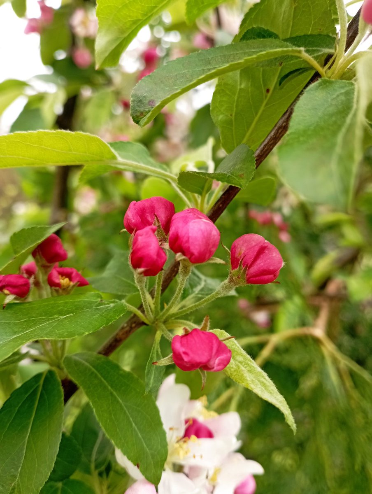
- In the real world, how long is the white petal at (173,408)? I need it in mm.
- The estimated length of the white petal at (173,408) is 23 mm.
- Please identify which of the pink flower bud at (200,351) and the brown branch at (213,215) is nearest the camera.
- The nearer to the camera, of the pink flower bud at (200,351) and the brown branch at (213,215), is the pink flower bud.
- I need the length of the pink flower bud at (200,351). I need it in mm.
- The real-world length of the pink flower bud at (200,351) comes to approximately 16 mm.
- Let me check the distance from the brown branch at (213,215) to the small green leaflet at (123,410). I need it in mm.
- The distance of the brown branch at (213,215) from the small green leaflet at (123,410) is about 65 mm.
